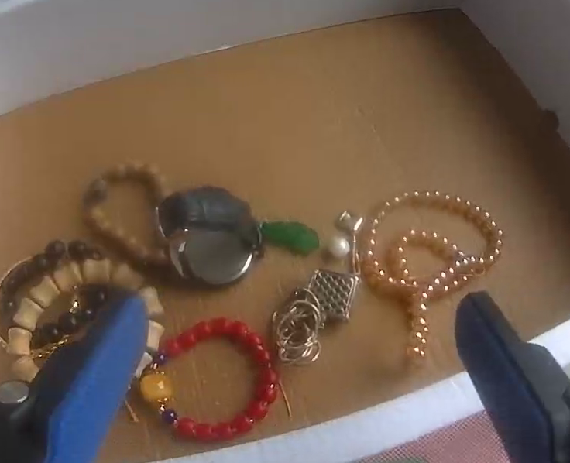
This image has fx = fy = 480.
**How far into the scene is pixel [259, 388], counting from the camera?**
239 millimeters.

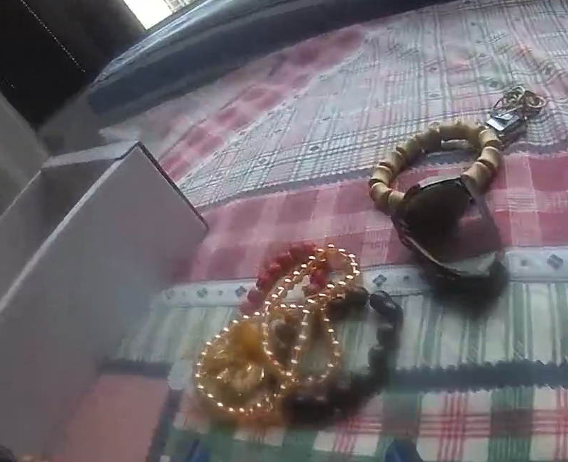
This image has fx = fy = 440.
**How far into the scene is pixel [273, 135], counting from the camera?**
442 millimeters.

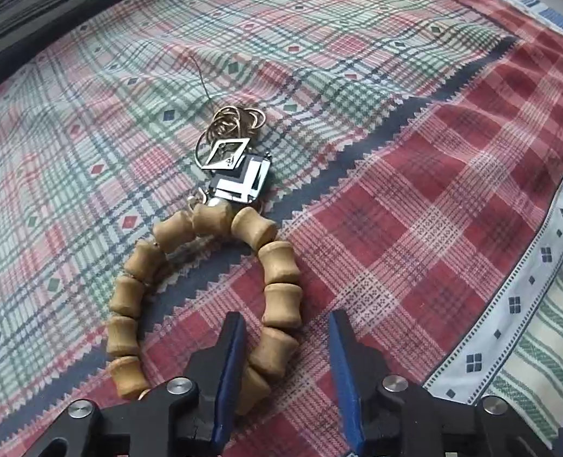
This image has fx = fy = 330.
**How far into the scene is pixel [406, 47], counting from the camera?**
200 millimeters.

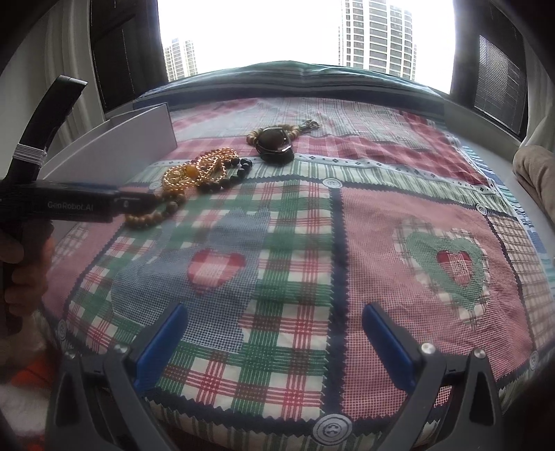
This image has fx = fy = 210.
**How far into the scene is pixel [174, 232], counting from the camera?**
201 millimeters.

